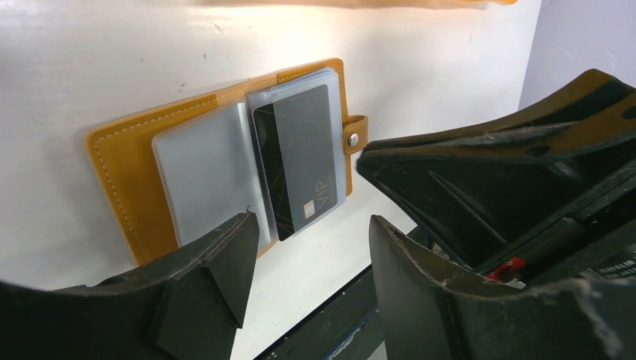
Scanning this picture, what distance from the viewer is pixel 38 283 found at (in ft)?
0.408

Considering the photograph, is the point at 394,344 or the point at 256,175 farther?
the point at 256,175

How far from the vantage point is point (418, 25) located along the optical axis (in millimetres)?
280

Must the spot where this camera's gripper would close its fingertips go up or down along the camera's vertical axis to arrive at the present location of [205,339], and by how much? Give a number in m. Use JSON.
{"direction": "down", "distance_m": 0.025}

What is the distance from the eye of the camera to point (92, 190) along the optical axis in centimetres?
13.0

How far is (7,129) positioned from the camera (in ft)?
0.350

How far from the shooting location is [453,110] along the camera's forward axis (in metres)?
0.388

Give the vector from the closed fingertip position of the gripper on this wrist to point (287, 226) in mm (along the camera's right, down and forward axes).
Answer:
(-17, 10, 53)

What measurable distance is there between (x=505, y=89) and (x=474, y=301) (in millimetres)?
582

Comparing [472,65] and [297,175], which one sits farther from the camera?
[472,65]

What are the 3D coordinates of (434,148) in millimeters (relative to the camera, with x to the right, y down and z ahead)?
(54, -17, 156)

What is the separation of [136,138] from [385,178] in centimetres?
11.5

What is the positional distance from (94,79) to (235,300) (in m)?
0.097

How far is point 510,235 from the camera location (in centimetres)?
15.3

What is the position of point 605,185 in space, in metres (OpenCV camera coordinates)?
(0.108, 0.001, 0.123)

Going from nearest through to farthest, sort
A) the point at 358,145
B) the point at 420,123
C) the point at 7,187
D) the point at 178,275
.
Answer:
the point at 178,275 → the point at 7,187 → the point at 358,145 → the point at 420,123

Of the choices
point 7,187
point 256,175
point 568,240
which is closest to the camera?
point 7,187

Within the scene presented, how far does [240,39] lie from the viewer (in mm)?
160

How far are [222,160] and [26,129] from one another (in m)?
0.072

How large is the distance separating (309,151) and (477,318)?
15.8cm

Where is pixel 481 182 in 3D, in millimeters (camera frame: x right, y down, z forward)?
(73, -1, 149)

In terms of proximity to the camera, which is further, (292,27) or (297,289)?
(297,289)

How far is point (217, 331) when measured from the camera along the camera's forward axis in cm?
9.7

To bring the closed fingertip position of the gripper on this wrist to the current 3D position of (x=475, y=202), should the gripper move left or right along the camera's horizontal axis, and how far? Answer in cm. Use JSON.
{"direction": "right", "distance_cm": 7.8}

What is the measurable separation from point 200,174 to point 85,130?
0.153 ft

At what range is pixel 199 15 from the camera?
0.142 meters

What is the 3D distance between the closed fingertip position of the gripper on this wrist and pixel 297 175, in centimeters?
5.1
